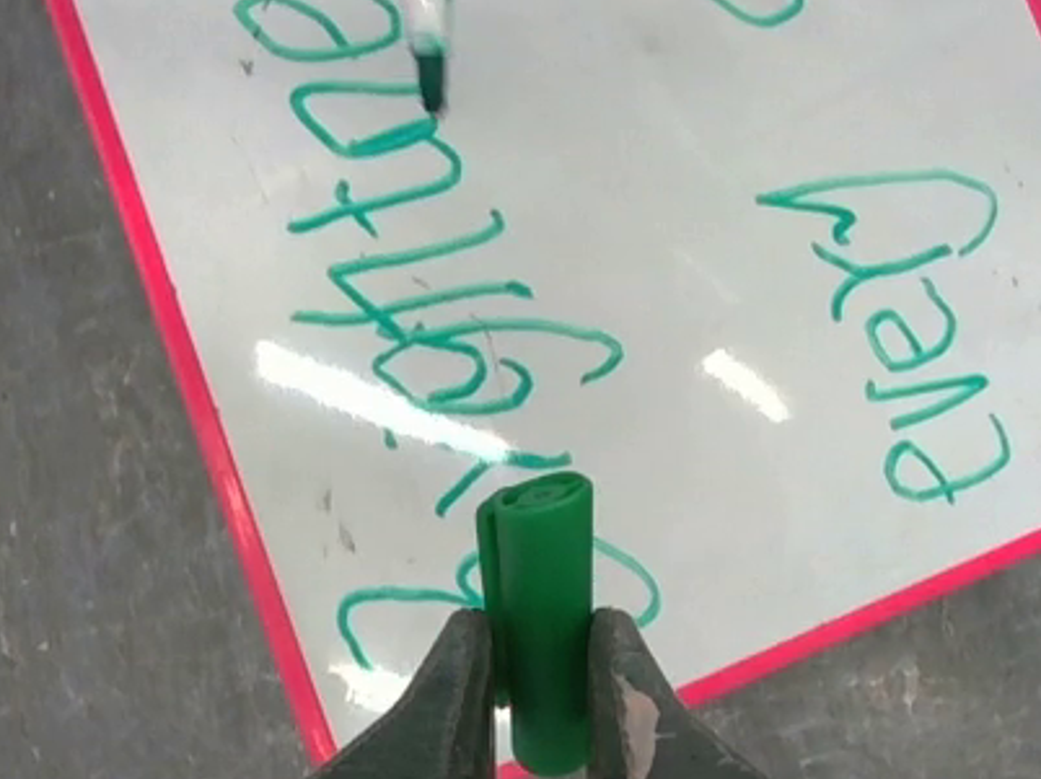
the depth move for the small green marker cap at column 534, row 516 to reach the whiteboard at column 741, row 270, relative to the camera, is farther
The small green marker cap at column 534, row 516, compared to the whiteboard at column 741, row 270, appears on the left side in the image.
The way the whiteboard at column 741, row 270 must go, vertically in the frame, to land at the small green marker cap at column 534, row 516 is down.
